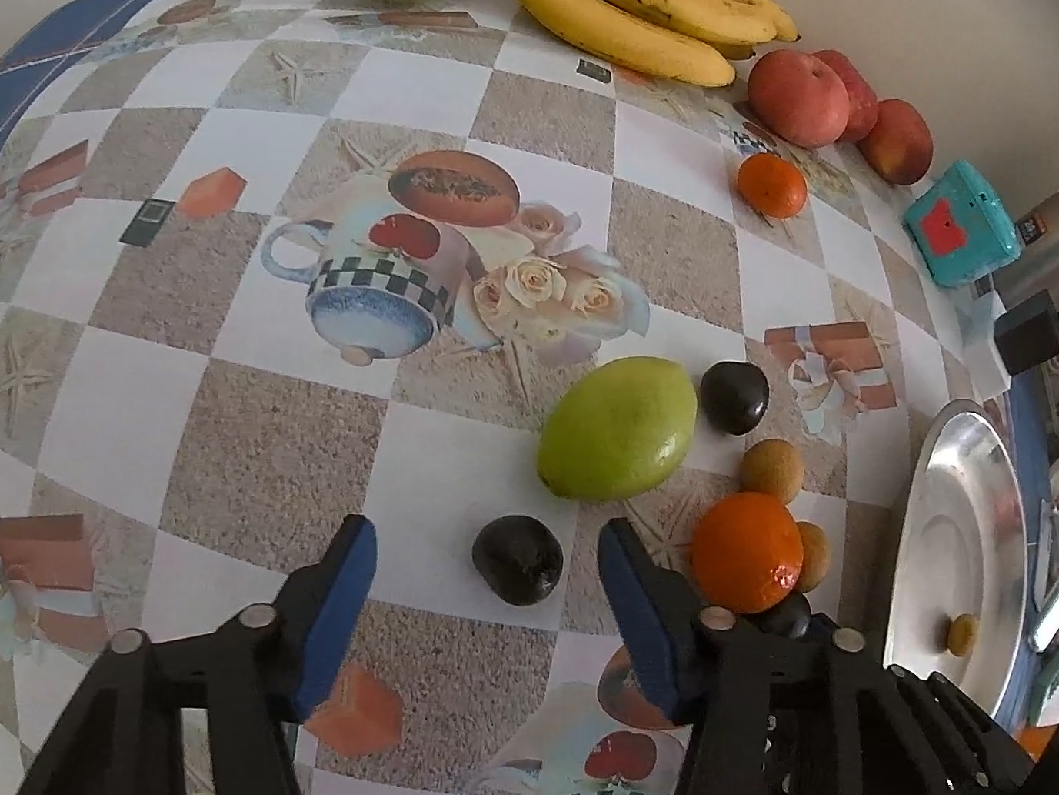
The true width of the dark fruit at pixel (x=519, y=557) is 2 cm.
